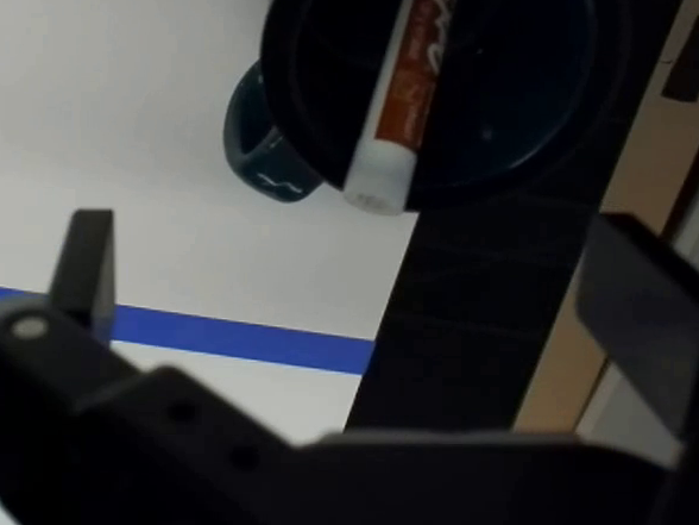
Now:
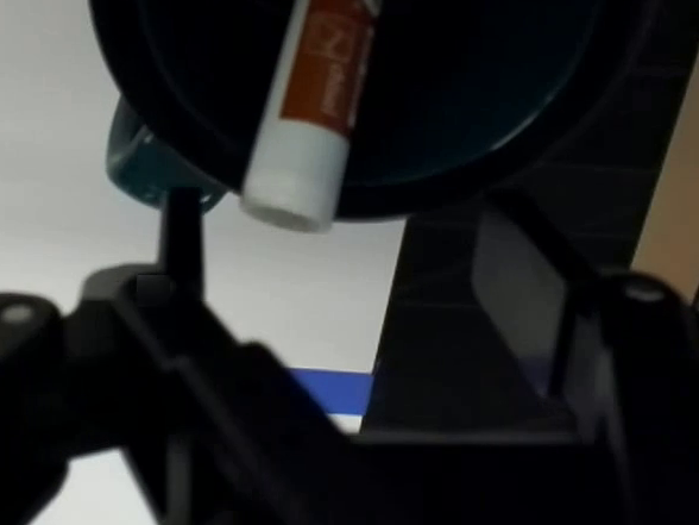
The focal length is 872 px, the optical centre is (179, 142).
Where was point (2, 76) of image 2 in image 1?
[128, 91]
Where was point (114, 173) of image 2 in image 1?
[238, 165]
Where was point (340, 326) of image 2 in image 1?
[356, 302]
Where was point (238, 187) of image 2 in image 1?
[339, 182]
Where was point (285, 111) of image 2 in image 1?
[378, 134]
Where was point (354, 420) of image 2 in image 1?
[357, 379]
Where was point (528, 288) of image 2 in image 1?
on the gripper
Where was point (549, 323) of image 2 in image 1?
on the gripper
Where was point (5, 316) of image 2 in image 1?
on the gripper
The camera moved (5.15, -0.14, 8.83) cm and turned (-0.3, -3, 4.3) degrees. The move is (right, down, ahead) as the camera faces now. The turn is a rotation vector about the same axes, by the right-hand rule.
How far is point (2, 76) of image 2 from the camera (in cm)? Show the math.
Match in image 1: (128, 91)
Lens distortion: small
With the camera's turn undone = (128, 91) rotated by (0.3, 3, -4.3) degrees = (170, 89)
Parallax in x = 170 − 2 = 168 px
Pixels from centre = 170 − 179 = -9 px
Depth = (focal length × move right − pixels from centre × move ahead) ÷ parallax = (872 × 5.15 − (-9) × 8.83) ÷ 168 = (4490.8 − (-79.47)) ÷ 168 = 4570.27 ÷ 168 = 27.2 cm
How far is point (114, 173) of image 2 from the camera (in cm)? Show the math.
Match in image 1: (238, 165)
Lens distortion: small
With the camera's turn undone = (238, 165) rotated by (0.3, 3, -4.3) degrees = (285, 154)
Parallax in x = 285 − 114 = 171 px
Pixels from centre = 285 − 179 = 106 px
Depth = (focal length × move right − pixels from centre × move ahead) ÷ parallax = (872 × 5.15 − 106 × 8.83) ÷ 171 = (4490.8 − 935.98) ÷ 171 = 3554.82 ÷ 171 = 20.8 cm
